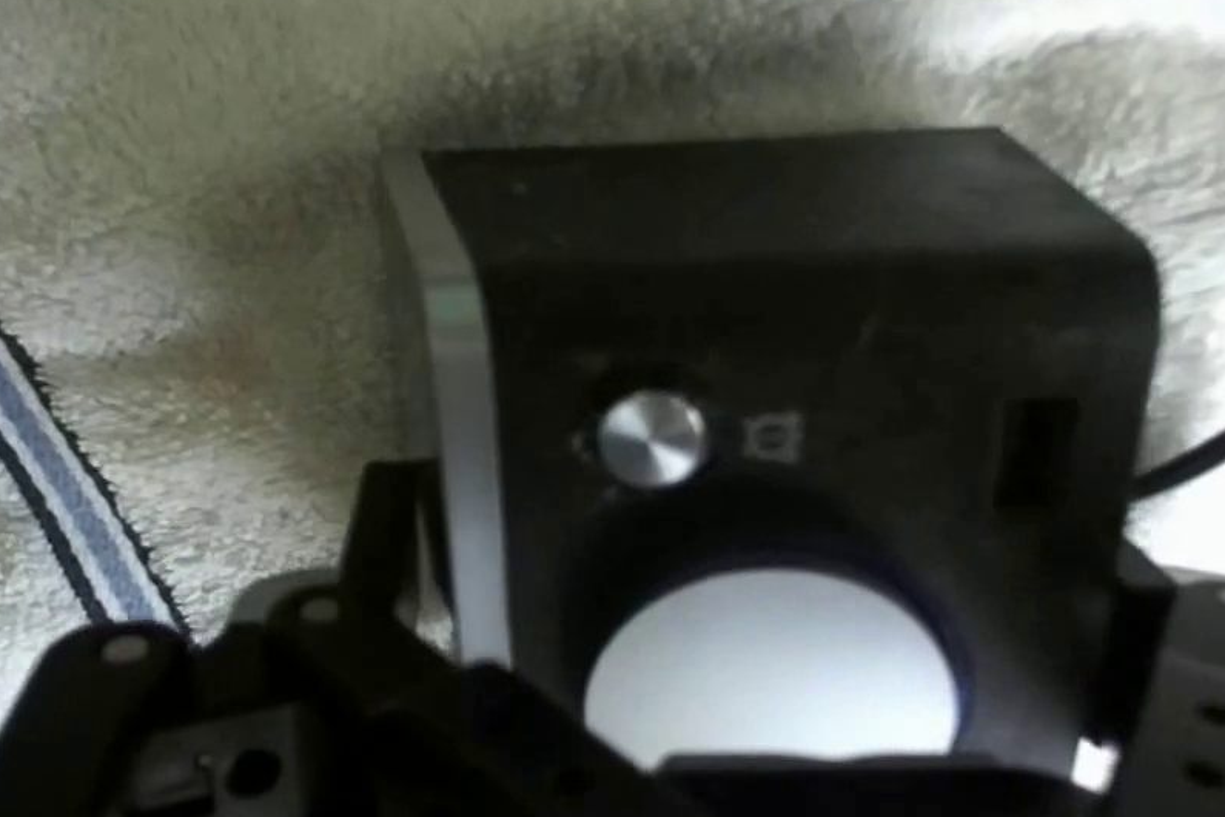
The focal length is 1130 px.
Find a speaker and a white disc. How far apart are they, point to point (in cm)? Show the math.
Speaker: at (775, 355), depth: about 11.3 cm
White disc: at (775, 663), depth: about 12.1 cm
Gap in the image plane: about 3.3 cm
Depth gap = 12.1 - 11.3 = 0.8 cm
Straight-line distance = sqrt(gap in the image plane^2 + depth gap^2) = sqrt(3.3^2 + 0.8^2) = 3.4 cm
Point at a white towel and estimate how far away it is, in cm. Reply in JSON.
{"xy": [167, 3], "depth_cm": 16.1}
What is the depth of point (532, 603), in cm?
12.4
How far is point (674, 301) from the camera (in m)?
0.112
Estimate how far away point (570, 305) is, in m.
0.112
